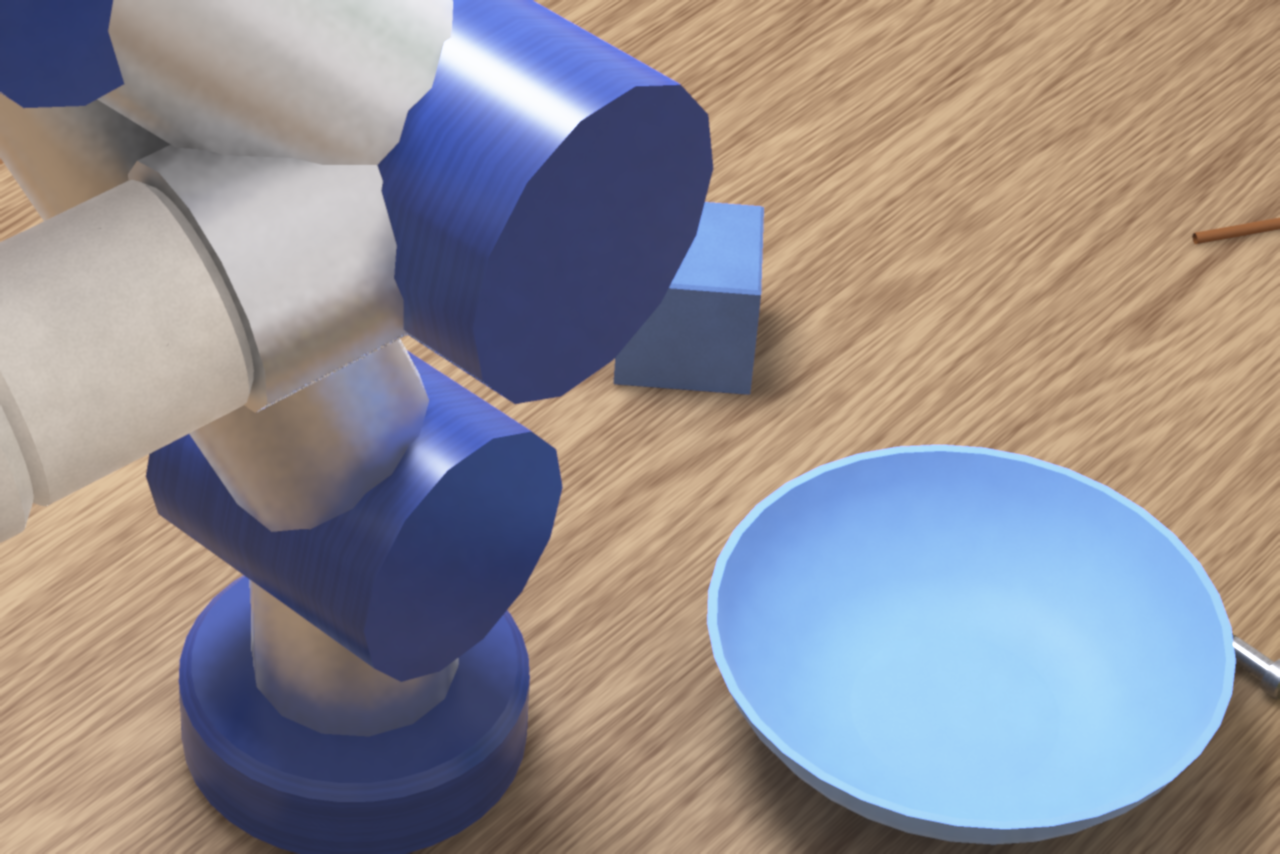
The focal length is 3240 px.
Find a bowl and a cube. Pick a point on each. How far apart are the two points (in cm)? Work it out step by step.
Bowl: pixel (970, 642), depth ≈ 107.5 cm
Cube: pixel (705, 311), depth ≈ 113.8 cm
Offset across the image ≈ 14.2 cm
Depth offset = 113.8 - 107.5 = 6.3 cm
Straight-line distance = √(offset across the image² + depth offset²) = √(14.2² + 6.3²) = 15.5 cm
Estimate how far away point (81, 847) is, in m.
0.994
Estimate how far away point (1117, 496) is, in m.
1.073
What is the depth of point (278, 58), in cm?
71.2
